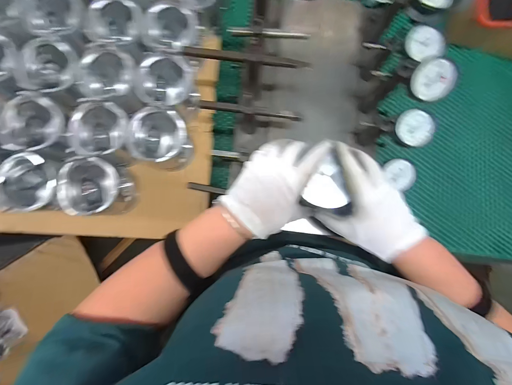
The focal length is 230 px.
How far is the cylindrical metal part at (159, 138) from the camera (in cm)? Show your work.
Opposite edges: (125, 143), (193, 143)
Actual size: about 11.3 cm
Apparent size = 193 - 125 = 68 px
Depth = focal length * actual size / apparent size = 230 * 11.3 / 68 = 38.2 cm
